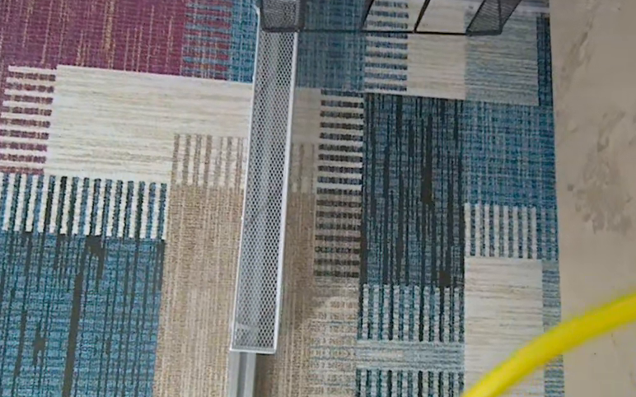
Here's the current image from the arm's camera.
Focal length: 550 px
- Can you see whether the spot at pixel 626,60 or the spot at pixel 19,162 is farther from the camera?
- the spot at pixel 19,162
- Estimate depth: the spot at pixel 390,371. A rough figure will do. Spell it out.
- seventy-one centimetres
- depth from camera for the spot at pixel 176,179
A rough figure will do. Spell it out.
- seventy-six centimetres
- How far is it from the spot at pixel 213,219 over to the spot at pixel 176,179? A rough figure will do. Spell it out.
- seven centimetres
- I need the actual distance from the spot at pixel 172,236 to the spot at pixel 626,60, not the on-screen one. A rough figure will do. Spell it out.
- fifty-six centimetres
